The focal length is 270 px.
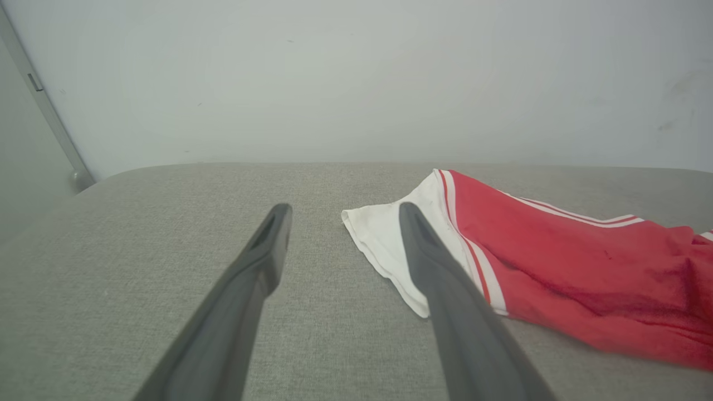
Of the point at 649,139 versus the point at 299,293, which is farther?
the point at 649,139

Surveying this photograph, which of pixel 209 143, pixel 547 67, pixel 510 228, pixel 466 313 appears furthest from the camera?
pixel 209 143

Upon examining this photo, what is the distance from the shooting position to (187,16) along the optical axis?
19.19 inches

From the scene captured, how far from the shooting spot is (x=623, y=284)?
0.180m

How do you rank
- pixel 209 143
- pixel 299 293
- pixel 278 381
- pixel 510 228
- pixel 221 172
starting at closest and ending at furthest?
1. pixel 278 381
2. pixel 299 293
3. pixel 510 228
4. pixel 221 172
5. pixel 209 143

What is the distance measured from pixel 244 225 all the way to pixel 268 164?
0.166m

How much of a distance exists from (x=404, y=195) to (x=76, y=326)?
12.68 inches

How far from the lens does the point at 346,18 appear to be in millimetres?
490

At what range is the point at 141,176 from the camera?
1.326ft

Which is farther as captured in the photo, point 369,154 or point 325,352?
point 369,154

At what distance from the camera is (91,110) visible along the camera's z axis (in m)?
0.584

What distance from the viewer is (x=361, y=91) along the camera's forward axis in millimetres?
557

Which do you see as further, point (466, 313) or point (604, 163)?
point (604, 163)

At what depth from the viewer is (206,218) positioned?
0.986ft

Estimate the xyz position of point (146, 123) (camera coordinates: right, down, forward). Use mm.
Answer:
(-467, -154, 601)

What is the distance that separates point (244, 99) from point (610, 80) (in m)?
0.768

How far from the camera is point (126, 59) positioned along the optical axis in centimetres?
52.5

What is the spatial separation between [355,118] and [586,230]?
448 millimetres

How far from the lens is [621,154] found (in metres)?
0.630

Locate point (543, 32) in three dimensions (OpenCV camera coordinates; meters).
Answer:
(0.361, -0.303, 0.498)

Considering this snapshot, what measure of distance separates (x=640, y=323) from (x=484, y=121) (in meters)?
0.494

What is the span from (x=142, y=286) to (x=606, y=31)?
0.817 meters

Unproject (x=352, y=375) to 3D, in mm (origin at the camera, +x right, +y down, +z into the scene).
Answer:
(-1, 115, 168)
